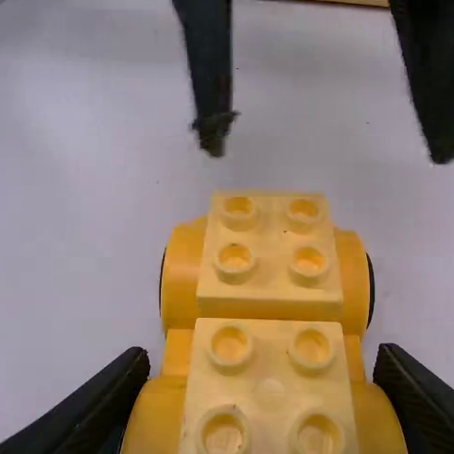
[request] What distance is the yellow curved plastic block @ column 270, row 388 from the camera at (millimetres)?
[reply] 69
